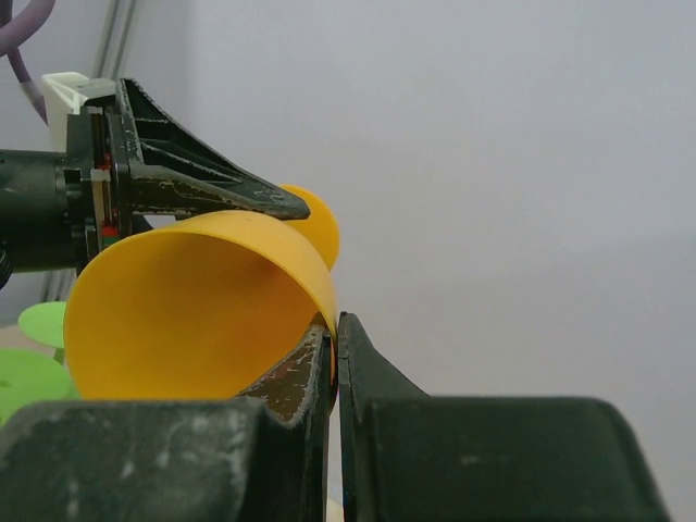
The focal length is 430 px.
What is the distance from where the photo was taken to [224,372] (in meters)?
0.174

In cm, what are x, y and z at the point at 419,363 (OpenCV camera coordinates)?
(10.6, 14.7, 63.0)

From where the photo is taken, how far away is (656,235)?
0.507m

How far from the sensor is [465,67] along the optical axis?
0.537 m

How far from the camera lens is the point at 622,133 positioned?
500 millimetres

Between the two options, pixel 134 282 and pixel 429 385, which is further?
pixel 429 385

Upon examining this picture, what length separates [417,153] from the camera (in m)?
0.579

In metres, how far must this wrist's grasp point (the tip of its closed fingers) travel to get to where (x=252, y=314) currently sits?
0.051

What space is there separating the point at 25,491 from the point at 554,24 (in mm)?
618

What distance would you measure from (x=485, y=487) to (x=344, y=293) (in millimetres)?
621

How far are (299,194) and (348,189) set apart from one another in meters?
0.355

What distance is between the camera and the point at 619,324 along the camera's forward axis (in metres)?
0.534

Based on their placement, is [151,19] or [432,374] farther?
[151,19]

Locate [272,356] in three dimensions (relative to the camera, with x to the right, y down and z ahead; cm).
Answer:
(-3.2, 3.9, 18.1)

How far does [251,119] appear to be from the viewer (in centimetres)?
65.0

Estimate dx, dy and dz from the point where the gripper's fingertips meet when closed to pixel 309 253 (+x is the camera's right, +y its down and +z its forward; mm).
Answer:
(-10, -24, 5)

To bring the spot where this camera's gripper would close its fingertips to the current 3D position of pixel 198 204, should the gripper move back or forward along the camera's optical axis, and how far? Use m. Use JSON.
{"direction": "forward", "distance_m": 0.029}

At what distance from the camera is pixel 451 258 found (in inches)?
23.23

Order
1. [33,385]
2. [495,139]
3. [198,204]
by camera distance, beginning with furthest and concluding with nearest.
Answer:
[495,139] > [33,385] > [198,204]

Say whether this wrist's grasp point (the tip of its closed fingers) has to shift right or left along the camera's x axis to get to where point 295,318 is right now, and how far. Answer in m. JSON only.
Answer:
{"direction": "left", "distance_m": 0.019}

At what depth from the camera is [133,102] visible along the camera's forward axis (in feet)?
0.711

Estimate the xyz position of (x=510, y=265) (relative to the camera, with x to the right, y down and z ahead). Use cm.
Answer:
(21.7, 0.2, 56.6)

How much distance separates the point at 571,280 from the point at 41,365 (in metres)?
0.570

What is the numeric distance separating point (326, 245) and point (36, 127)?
0.636 m

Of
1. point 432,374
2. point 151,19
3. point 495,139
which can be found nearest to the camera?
point 495,139

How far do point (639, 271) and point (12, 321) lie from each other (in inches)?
39.65

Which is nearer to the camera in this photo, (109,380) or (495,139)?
(109,380)
